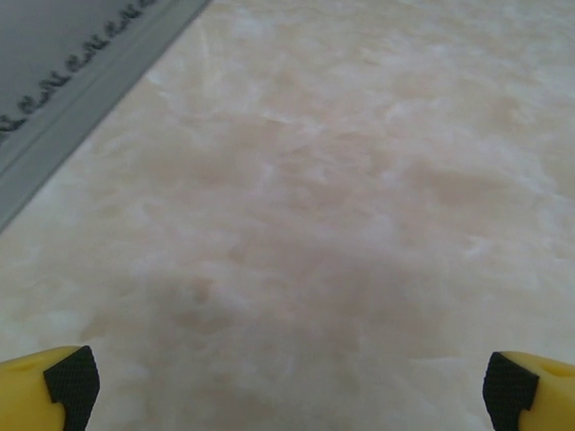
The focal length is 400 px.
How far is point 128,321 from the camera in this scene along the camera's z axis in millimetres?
173

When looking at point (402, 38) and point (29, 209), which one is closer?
point (29, 209)

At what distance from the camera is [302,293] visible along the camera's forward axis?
18.2 centimetres

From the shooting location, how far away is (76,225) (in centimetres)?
20.4

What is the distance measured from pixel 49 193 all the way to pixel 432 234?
20.6cm

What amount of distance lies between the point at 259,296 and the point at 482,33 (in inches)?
11.13

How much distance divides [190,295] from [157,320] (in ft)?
0.059

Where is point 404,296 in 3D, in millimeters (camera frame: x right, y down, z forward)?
(54, 37, 182)

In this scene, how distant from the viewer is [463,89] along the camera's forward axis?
0.900 feet

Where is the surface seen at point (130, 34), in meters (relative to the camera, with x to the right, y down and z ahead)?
(-0.135, -0.155, 0.341)

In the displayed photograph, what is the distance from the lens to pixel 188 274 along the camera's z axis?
0.615 ft

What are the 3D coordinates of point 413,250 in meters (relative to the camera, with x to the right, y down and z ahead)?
(0.063, 0.017, 0.196)

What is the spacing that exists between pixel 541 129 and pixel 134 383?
271 millimetres

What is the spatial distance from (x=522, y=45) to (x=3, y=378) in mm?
369

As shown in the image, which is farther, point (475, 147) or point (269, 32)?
point (269, 32)

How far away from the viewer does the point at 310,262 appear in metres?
0.192

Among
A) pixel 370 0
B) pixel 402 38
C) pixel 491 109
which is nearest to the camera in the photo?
pixel 491 109

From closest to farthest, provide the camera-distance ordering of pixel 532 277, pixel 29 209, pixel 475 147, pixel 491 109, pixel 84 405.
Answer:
pixel 84 405 < pixel 532 277 < pixel 29 209 < pixel 475 147 < pixel 491 109

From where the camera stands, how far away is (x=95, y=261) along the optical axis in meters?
0.191

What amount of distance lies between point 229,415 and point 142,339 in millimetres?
50

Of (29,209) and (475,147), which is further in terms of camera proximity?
(475,147)

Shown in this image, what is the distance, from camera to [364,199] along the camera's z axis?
0.216 m

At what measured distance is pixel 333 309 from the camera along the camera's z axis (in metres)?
0.177
